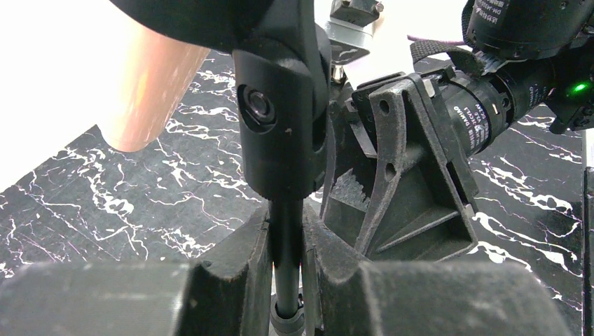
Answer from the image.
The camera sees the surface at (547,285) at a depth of 31.1 centimetres.
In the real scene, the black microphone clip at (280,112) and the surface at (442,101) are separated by 11.8 centimetres, point to point.
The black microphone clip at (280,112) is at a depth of 7.6 centimetres.
